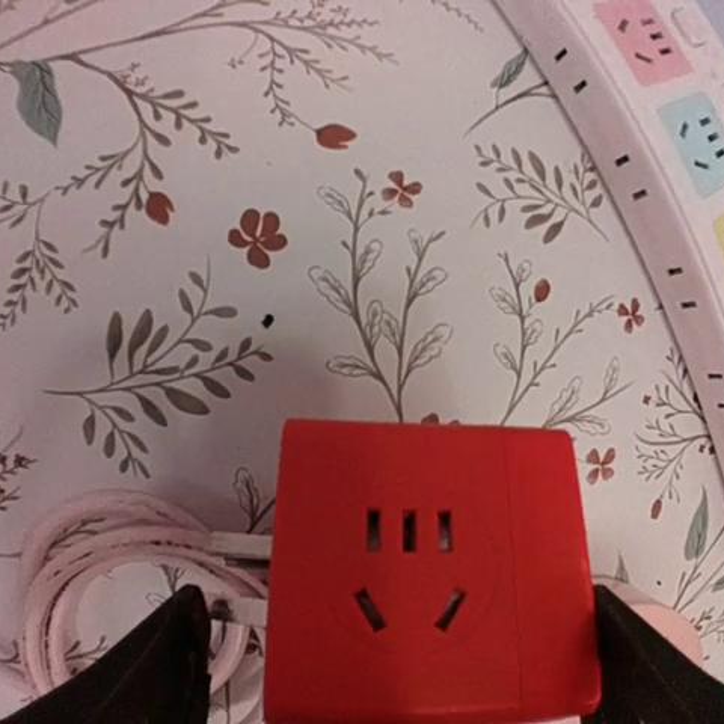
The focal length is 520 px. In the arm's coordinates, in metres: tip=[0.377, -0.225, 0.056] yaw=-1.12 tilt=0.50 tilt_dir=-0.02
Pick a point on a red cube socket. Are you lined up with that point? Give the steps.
Red cube socket: at (432, 599)
Going straight down, the gripper lands at: (393, 621)
Offset right in the picture ≈ 0.003 m
Offset up in the picture ≈ 0.012 m
Picture right, in the arm's axes = (cos(yaw), sin(yaw)) = (cos(-1.12), sin(-1.12)) = (0.436, -0.900)
Picture up, in the arm's axes = (-sin(yaw), cos(yaw)) = (0.900, 0.436)
Move = offset right * picture right + offset up * picture up = 0.003 * (0.436, -0.900) + 0.012 * (0.900, 0.436) = (0.012, 0.003) m
Target = tip + move = (0.377, -0.225) + (0.012, 0.003) = (0.389, -0.222) m
Length of the move = sqrt(0.012^2 + 0.003^2) = 0.012 m
Lined up (within 0.02 m)? 0.012 < 0.02, so yes
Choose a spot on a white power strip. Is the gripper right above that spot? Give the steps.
White power strip: at (640, 71)
Going straight down, the gripper lands at: (393, 621)
Offset right in the picture ≈ 0.091 m
Offset up in the picture ≈ 0.148 m
Picture right, in the arm's axes = (cos(yaw), sin(yaw)) = (cos(-1.12), sin(-1.12)) = (0.436, -0.900)
Picture up, in the arm's axes = (-sin(yaw), cos(yaw)) = (0.900, 0.436)
Move = offset right * picture right + offset up * picture up = 0.091 * (0.436, -0.900) + 0.148 * (0.900, 0.436) = (0.173, -0.017) m
Target = tip + move = (0.377, -0.225) + (0.173, -0.017) = (0.550, -0.242) m
Length of the move = sqrt(0.173^2 + (-0.017)^2) = 0.174 m
Lined up (within 0.02 m)? 0.174 >= 0.02, so no
